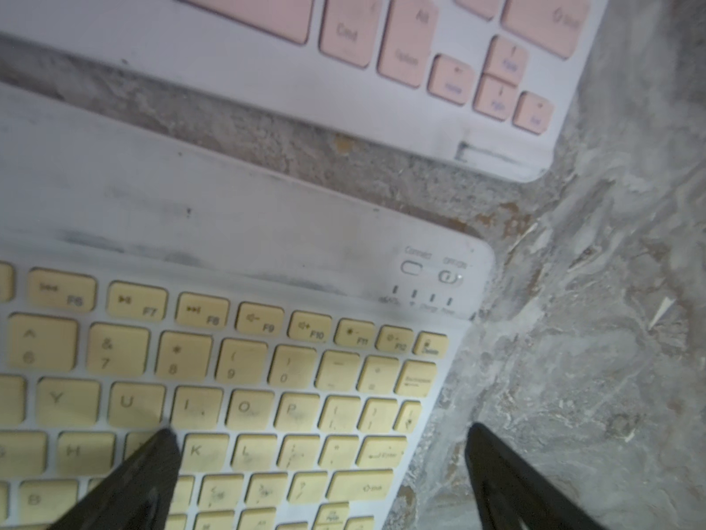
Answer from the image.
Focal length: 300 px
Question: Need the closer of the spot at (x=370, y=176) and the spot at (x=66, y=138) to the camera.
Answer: the spot at (x=66, y=138)

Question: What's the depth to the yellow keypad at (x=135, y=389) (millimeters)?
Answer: 79 millimetres

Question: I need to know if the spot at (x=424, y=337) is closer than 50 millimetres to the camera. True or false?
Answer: false

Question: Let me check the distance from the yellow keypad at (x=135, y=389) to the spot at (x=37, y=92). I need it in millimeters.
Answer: 72 millimetres

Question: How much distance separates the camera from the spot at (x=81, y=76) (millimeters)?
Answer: 57 millimetres

